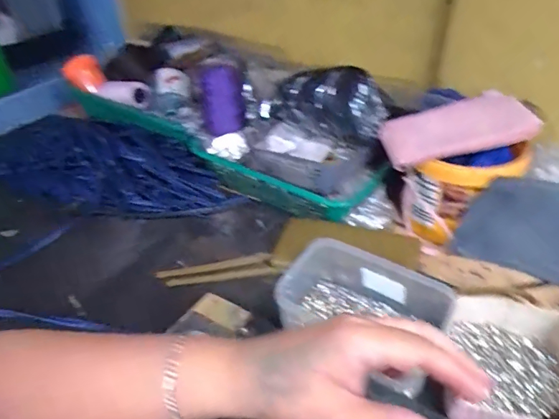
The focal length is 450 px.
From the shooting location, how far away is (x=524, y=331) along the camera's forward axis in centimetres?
52.8

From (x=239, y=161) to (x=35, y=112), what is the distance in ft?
2.06

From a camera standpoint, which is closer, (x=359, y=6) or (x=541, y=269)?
(x=541, y=269)

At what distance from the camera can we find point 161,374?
0.25 m

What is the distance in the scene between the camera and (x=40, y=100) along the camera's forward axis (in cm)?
113.3

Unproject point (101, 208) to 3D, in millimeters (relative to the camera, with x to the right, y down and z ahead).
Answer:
(-305, -2, 774)

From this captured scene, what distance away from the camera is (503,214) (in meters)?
0.63

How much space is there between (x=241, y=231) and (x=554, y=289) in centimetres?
47.8

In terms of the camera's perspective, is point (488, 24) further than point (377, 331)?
Yes

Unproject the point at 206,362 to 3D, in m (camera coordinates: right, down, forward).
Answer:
(-0.040, 0.084, 0.247)

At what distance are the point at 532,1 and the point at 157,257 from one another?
2.228 ft

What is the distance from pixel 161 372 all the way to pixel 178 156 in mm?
627

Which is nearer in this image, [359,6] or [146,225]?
[146,225]

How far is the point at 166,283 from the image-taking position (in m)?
0.65

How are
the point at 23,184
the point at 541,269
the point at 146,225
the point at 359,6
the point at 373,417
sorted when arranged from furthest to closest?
the point at 359,6, the point at 23,184, the point at 146,225, the point at 541,269, the point at 373,417

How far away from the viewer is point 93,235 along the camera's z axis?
73.9cm

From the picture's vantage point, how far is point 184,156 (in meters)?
0.83

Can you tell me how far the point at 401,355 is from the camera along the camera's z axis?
0.22m

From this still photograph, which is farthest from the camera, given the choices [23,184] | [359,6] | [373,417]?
[359,6]

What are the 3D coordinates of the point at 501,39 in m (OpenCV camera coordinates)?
(0.342, -0.261, 0.682)

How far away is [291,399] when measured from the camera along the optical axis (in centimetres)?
22.0

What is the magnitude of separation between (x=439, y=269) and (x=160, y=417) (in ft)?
1.82
